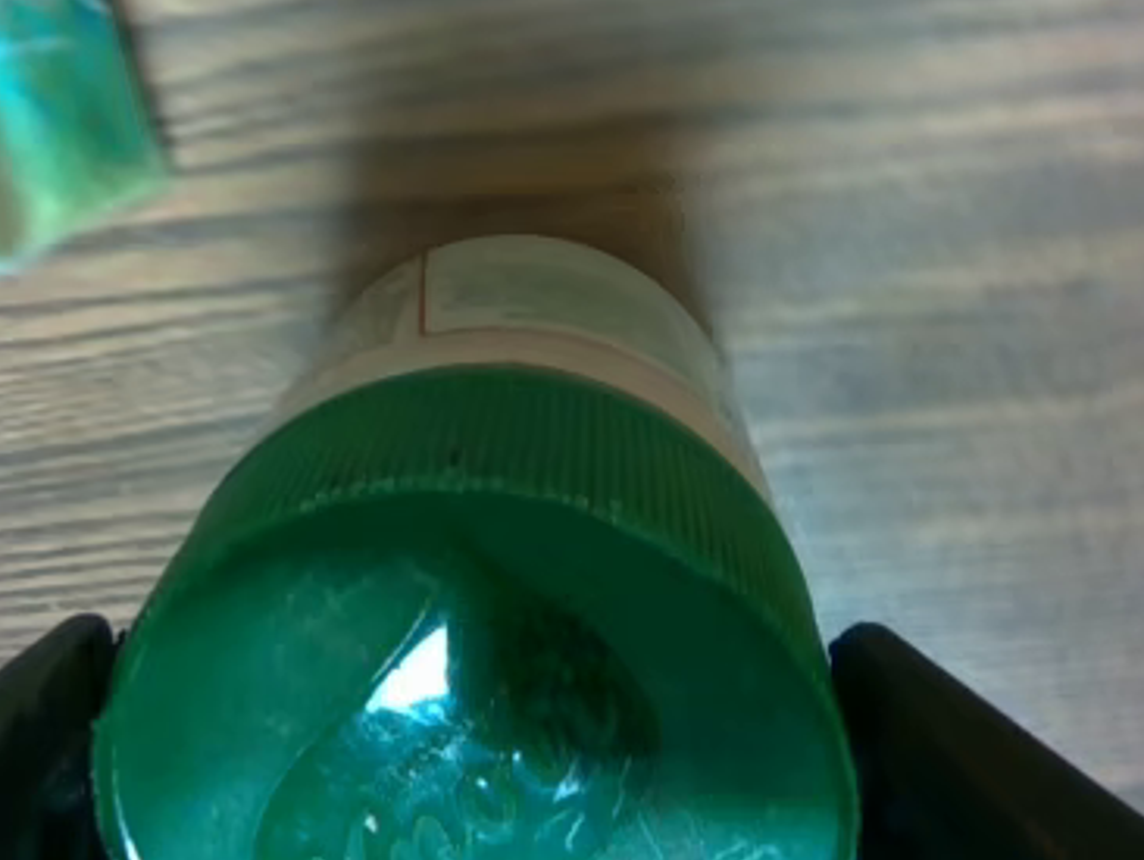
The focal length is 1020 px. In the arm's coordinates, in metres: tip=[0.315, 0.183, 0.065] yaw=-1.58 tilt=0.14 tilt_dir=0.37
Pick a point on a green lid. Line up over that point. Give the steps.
Green lid: pixel (473, 664)
Spot straight below the gripper: (501, 673)
Offset right in the picture: about -0.002 m
Offset up in the picture: about 0.012 m
Picture right, in the arm's axes = (cos(yaw), sin(yaw)) = (cos(-1.58), sin(-1.58)) = (-0.009, -1.000)
Picture up, in the arm's axes = (-sin(yaw), cos(yaw)) = (1.000, -0.009)
Move = offset right * picture right + offset up * picture up = -0.002 * (-0.009, -1.000) + 0.012 * (1.000, -0.009) = (0.012, 0.002) m
Target = tip + move = (0.315, 0.183) + (0.012, 0.002) = (0.327, 0.185) m
Length of the move = sqrt(0.012^2 + 0.002^2) = 0.012 m
Already lined up (within 0.02 m)? 0.012 < 0.02, so yes
